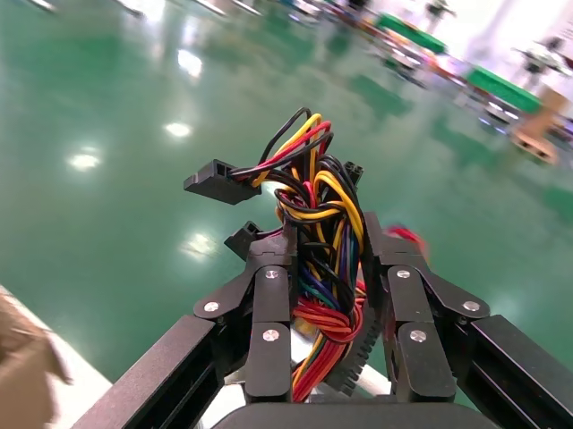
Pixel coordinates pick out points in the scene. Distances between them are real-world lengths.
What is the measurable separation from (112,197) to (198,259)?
0.489 meters

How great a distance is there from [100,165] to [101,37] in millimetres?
1517

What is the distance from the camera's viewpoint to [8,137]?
1847 millimetres

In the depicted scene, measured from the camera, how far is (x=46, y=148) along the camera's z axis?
6.144ft

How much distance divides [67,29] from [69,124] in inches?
48.78

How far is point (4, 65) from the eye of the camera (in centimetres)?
226.2

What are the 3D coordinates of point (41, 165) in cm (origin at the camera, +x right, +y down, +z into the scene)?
(-108.7, -21.7, 178.0)

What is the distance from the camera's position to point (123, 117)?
2253mm

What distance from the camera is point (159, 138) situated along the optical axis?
2.214 m

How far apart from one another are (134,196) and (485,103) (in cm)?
457.7

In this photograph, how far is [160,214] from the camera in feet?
5.924

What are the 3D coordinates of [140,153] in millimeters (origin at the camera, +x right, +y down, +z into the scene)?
(-757, -318, 2064)

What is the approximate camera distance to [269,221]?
200.8cm

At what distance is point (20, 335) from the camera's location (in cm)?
36.7

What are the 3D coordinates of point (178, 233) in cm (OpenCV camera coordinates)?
(-47.7, 8.6, 175.9)

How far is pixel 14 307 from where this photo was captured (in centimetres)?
37.4
